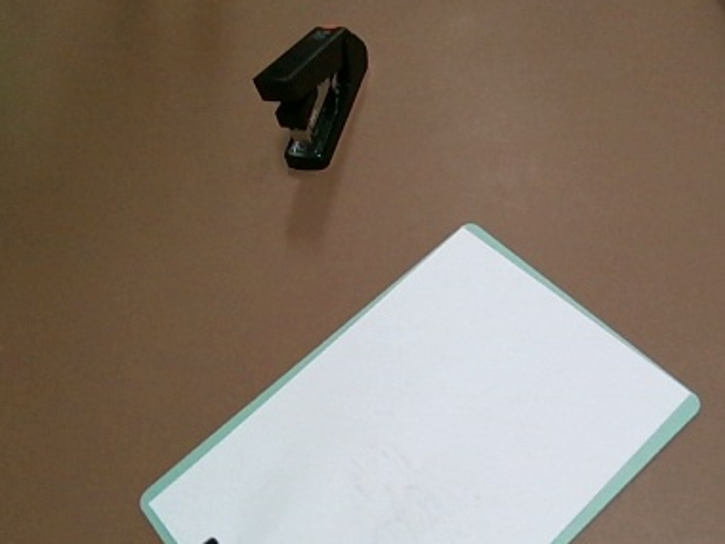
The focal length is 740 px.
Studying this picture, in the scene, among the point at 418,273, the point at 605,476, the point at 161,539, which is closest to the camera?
the point at 605,476

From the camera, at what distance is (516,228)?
552 mm

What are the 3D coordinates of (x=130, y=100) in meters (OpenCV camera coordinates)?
(-0.221, -0.165, 0.764)

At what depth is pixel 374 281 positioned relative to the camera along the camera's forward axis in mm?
560

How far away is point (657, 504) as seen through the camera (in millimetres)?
409

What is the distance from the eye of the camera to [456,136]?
2.038 feet

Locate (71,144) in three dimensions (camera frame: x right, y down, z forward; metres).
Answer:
(-0.272, -0.119, 0.749)

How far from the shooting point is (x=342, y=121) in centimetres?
66.4

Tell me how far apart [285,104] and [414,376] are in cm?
25.1

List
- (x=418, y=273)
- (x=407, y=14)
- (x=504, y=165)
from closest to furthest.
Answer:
(x=418, y=273)
(x=504, y=165)
(x=407, y=14)

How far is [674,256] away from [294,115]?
1.031ft

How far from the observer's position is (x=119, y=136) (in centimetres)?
73.8

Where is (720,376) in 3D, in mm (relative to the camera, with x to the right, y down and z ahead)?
(228, 66, 442)

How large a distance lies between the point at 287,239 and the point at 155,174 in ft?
0.528

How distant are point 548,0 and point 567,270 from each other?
302mm

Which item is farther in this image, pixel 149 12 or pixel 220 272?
pixel 149 12

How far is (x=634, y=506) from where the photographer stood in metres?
0.412

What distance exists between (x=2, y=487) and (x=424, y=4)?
54.9cm

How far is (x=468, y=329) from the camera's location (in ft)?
1.677

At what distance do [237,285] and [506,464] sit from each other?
10.24 inches

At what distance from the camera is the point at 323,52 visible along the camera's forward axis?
0.624 meters

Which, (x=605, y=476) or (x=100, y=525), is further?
(x=100, y=525)

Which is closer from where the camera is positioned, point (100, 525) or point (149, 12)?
point (100, 525)
